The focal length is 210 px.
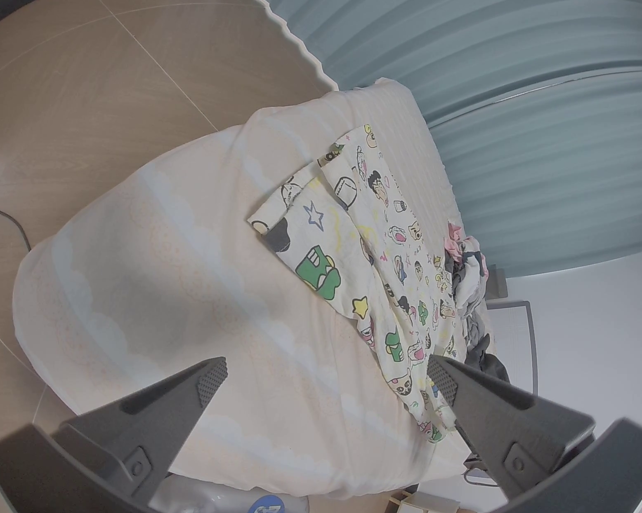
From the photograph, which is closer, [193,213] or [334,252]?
[193,213]

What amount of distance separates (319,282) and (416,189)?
0.48m

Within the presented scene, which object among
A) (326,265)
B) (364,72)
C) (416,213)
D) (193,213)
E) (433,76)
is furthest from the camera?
(364,72)

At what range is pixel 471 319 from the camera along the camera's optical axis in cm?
79.9

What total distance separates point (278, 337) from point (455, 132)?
1.55 m

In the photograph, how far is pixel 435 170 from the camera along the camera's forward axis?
2.786ft

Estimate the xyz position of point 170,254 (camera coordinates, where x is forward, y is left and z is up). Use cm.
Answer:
(11.4, 9.0, 0.1)

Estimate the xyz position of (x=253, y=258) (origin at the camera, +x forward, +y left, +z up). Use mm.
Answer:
(150, 48, -1)

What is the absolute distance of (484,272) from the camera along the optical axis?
2.493 ft

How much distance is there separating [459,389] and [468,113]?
1.53 meters

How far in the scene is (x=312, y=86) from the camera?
1.04m

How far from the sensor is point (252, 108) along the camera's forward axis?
0.71 meters

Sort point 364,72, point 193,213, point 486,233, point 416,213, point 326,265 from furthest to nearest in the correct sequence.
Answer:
point 486,233 > point 364,72 > point 416,213 > point 326,265 > point 193,213

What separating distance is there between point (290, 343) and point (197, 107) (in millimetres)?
759

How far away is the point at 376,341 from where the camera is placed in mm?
241

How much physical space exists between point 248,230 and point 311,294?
75mm

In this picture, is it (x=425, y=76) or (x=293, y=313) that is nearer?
(x=293, y=313)

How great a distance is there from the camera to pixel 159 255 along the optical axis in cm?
10.9

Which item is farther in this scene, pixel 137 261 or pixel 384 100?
pixel 384 100

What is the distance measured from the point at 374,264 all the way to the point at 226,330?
0.548 ft

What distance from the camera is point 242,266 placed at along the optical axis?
0.470 feet

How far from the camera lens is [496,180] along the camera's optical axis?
1185mm

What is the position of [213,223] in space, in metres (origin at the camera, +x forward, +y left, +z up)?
(0.137, 0.073, 0.022)
